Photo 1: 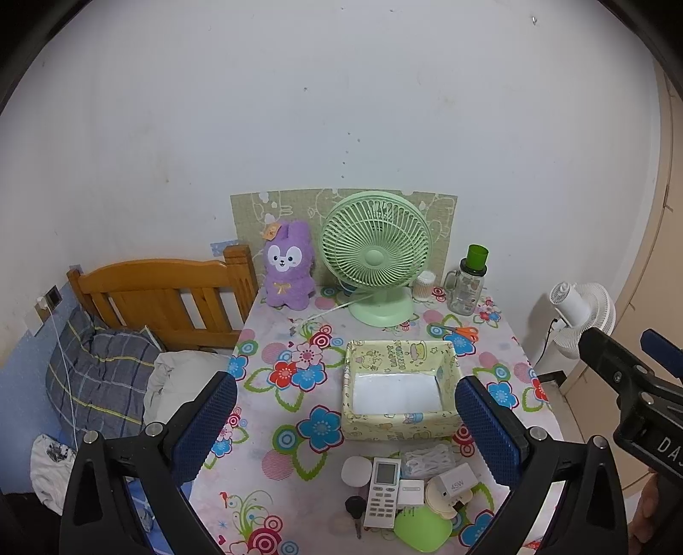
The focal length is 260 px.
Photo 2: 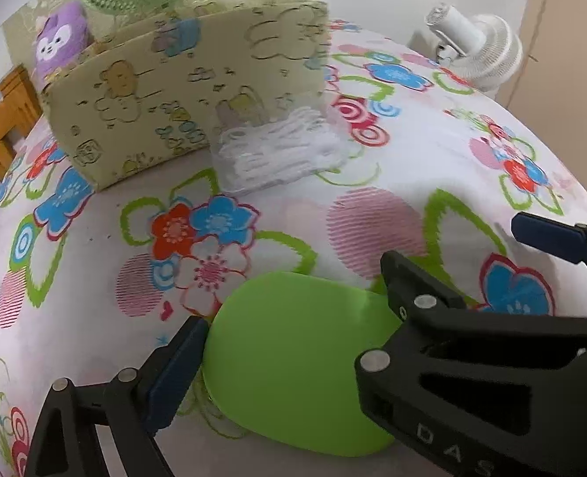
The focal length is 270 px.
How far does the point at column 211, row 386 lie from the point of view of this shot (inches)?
3.7
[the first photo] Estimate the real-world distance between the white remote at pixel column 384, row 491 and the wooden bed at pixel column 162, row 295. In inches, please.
34.1
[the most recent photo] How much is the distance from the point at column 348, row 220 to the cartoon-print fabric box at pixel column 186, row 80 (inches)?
5.1
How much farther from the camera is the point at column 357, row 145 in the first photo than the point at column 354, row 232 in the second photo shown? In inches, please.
15.6
